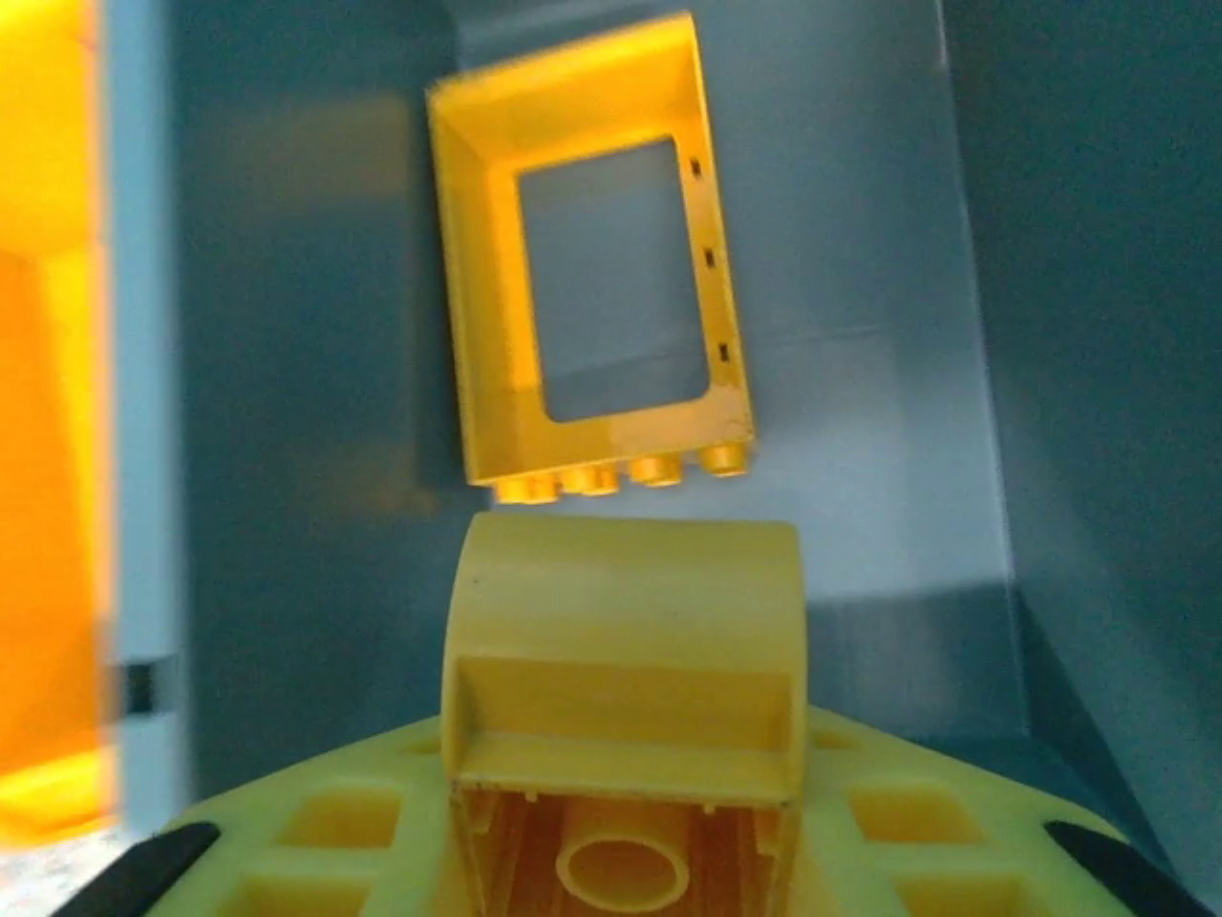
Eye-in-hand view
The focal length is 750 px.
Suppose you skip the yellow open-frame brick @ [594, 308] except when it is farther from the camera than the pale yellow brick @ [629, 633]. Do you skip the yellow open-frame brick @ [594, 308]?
no
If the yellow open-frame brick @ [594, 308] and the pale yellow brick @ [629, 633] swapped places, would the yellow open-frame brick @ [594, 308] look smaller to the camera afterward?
no
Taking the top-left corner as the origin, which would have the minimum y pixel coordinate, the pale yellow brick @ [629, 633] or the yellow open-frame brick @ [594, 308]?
the yellow open-frame brick
